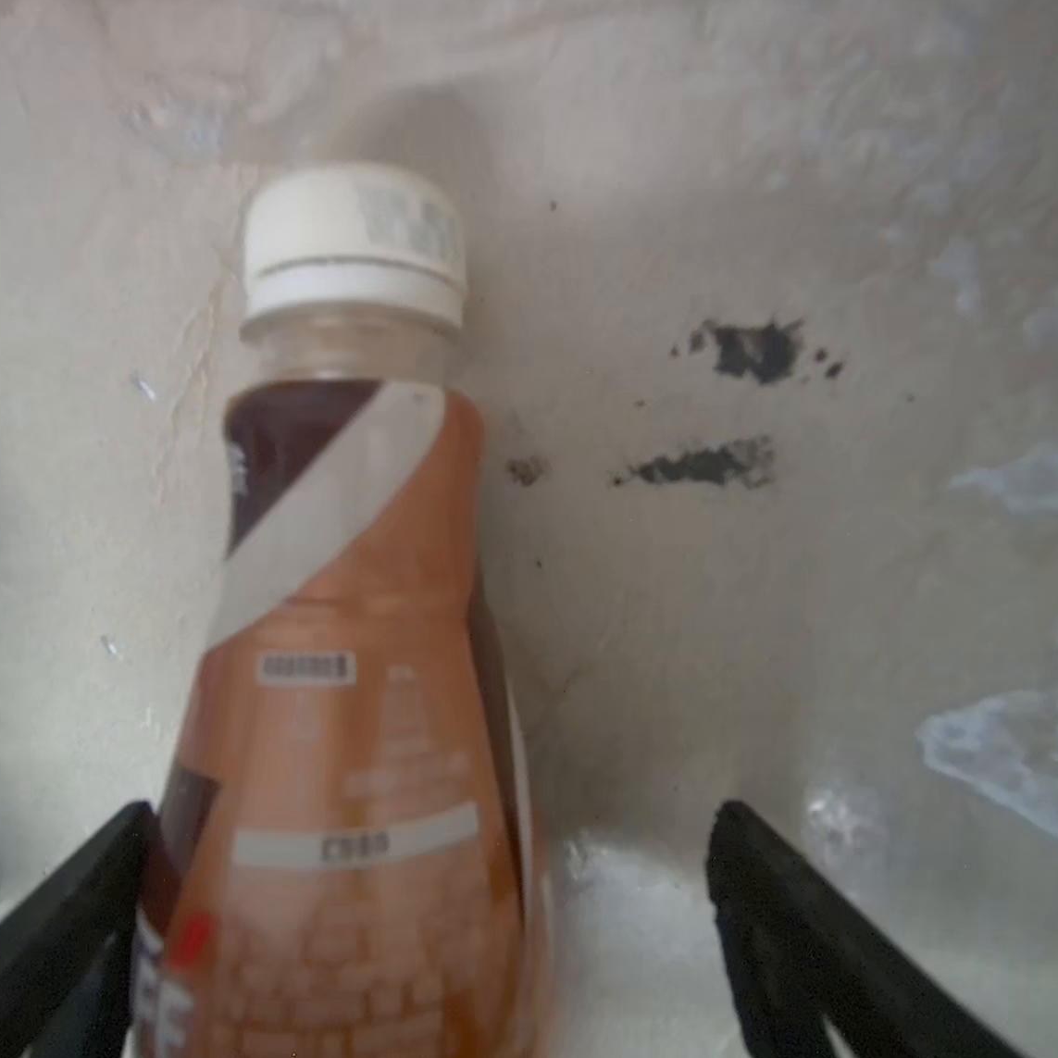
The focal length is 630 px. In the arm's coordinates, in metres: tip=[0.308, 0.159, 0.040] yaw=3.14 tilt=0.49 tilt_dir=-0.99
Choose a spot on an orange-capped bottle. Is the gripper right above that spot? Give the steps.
Orange-capped bottle: pixel (343, 921)
Where the gripper would land: (428, 858)
Gap right in the image ≈ -0.001 m
Gap up in the image ≈ 0.010 m, ignoring height (the point only appears below the landing spot because of the viewpoint)
Image right, in the arm's axes = (cos(yaw), sin(yaw)) = (cos(3.14), sin(3.14)) = (-1.000, 0.002)
Image up, in the arm's axes = (-sin(yaw), cos(yaw)) = (-0.002, -1.000)
Move = gap right * image right + gap up * image up = -0.001 * (-1.000, 0.002) + 0.010 * (-0.002, -1.000) = (0.001, -0.010) m
Target = tip + move = (0.308, 0.159) + (0.001, -0.010) = (0.309, 0.149) m
Length of the move = sqrt(0.001^2 + (-0.010)^2) = 0.010 m
Lined up (within 0.02 m)? 0.010 < 0.02, so yes
